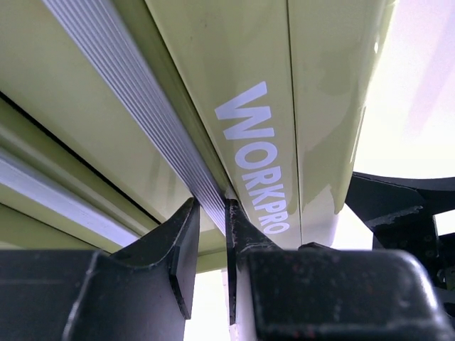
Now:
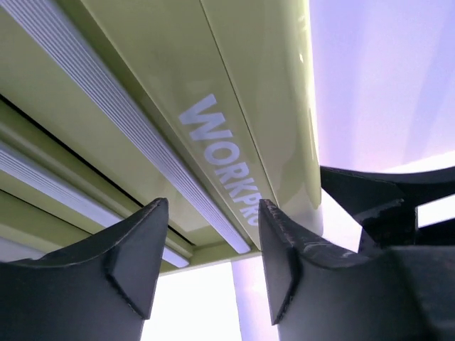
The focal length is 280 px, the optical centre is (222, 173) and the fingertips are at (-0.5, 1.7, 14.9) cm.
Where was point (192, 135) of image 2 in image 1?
[226, 133]
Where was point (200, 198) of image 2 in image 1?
[215, 202]
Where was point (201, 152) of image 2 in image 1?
[232, 153]
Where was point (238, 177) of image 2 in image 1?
[267, 183]
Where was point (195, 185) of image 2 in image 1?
[214, 188]
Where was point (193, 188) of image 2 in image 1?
[211, 192]
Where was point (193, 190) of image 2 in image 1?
[210, 193]
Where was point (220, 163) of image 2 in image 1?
[250, 167]
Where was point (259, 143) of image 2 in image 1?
[300, 146]
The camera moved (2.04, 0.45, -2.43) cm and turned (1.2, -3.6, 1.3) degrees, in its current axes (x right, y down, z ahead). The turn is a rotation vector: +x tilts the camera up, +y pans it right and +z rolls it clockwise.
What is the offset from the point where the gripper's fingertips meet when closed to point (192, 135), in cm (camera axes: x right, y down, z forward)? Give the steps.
Same point in image 1: (226, 133)
Lens distortion: small
Corrected for the turn = (226, 133) rotated by (-1.2, 3.6, -1.3) degrees = (243, 139)
Disparity in x = 243 - 192 = 51 px
Pixels from centre = 243 - 222 = 21 px
Depth = (focal length × move right - pixels from centre × move ahead) / disparity = (280 × 2.04 - 21 × (-2.43)) / 51 = (571.2 - (-51.03)) / 51 = 622.23 / 51 = 12.2 cm
Right of the camera = (x - centre x) × depth / focal length = (192 - 222) × 12.2 / 280 = -1.3 cm
Down from the camera = (y - centre y) × depth / focal length = (135 - 173) × 12.2 / 280 = -1.7 cm
From the fingertips = (right, down, depth) - fingertips = (-1.3, -1.7, 12.2) - (-0.5, 1.7, 14.9) = (-0.8, -3.4, -2.7) cm
Between the fingers? no
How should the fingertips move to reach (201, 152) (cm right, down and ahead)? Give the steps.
Same point in image 1: (232, 153)
Lens distortion: small
Corrected for the turn = (232, 153) rotated by (-1.2, 3.6, -1.3) degrees = (249, 158)
Disparity in x = 249 - 201 = 48 px
Pixels from centre = 249 - 222 = 27 px
Depth = (focal length × move right - pixels from centre × move ahead) / disparity = (280 × 2.04 - 27 × (-2.43)) / 48 = (571.2 - (-65.61)) / 48 = 636.81 / 48 = 13.3 cm
Right of the camera = (x - centre x) × depth / focal length = (201 - 222) × 13.3 / 280 = -1.0 cm
Down from the camera = (y - centre y) × depth / focal length = (152 - 173) × 13.3 / 280 = -1.0 cm
From the fingertips = (right, down, depth) - fingertips = (-1.0, -1.0, 13.3) - (-0.5, 1.7, 14.9) = (-0.5, -2.7, -1.6) cm
Between the fingers? no
